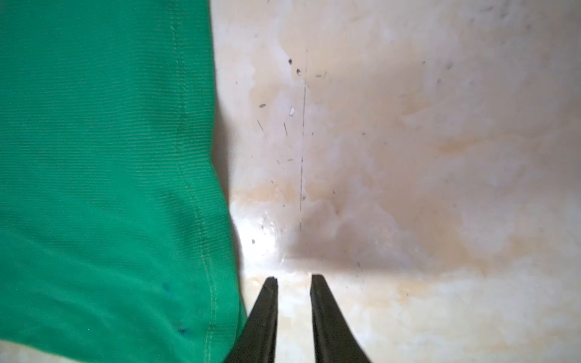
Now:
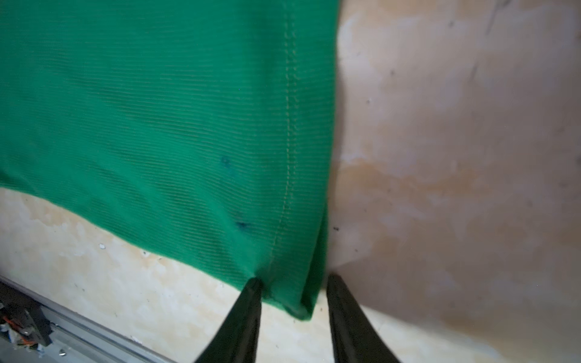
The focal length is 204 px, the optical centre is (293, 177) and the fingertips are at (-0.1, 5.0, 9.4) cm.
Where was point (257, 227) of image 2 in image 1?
[194, 330]
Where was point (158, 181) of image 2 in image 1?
[111, 305]
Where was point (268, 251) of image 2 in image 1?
[203, 347]
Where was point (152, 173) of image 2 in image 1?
[105, 299]
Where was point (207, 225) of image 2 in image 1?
[155, 334]
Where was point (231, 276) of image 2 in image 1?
out of view
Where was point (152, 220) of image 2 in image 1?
[106, 338]
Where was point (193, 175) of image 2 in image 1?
[141, 296]
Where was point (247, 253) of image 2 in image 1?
[189, 351]
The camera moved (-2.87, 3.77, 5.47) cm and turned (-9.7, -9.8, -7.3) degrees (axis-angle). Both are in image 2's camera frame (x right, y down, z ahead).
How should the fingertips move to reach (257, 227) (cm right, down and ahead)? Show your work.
In image 1: (194, 330)
Lens distortion: small, but non-square pixels can throw off triangulation
Estimated depth ≈ 8.8 cm
Right of the camera ≈ -1.5 cm
Down from the camera ≈ 2.0 cm
Offset = (right, down, depth) - fingertips = (-1.5, 2.0, 8.8) - (-0.1, 5.0, 9.4) = (-1.4, -3.0, -0.6) cm
Between the fingers? no
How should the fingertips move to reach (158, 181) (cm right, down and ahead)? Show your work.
In image 1: (111, 305)
Lens distortion: small, but non-square pixels can throw off triangulation
Estimated depth ≈ 9.6 cm
Right of the camera = (x - centre x) × depth / focal length = (158 - 293) × 9.6 / 204 = -6.4 cm
Down from the camera = (y - centre y) × depth / focal length = (181 - 177) × 9.6 / 204 = 0.2 cm
Offset = (right, down, depth) - fingertips = (-6.4, 0.2, 9.6) - (-0.1, 5.0, 9.4) = (-6.3, -4.8, 0.2) cm
Between the fingers? no
